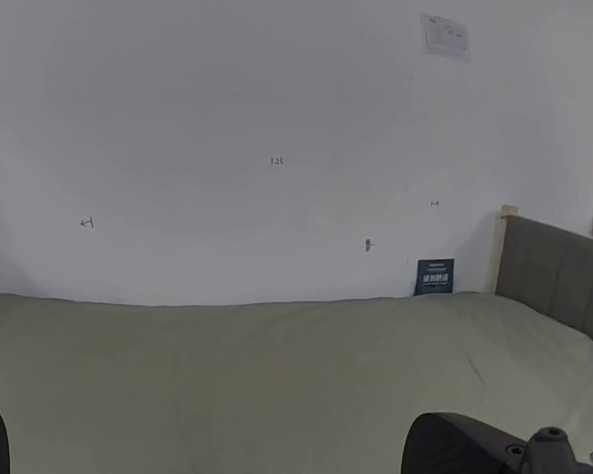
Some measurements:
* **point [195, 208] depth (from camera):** 1125 mm
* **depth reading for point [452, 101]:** 1250 mm
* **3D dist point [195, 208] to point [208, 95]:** 369 mm
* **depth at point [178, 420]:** 570 mm
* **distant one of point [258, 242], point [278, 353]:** point [258, 242]
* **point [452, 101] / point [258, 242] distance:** 898 mm
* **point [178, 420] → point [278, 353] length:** 326 mm
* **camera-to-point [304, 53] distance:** 1100 mm
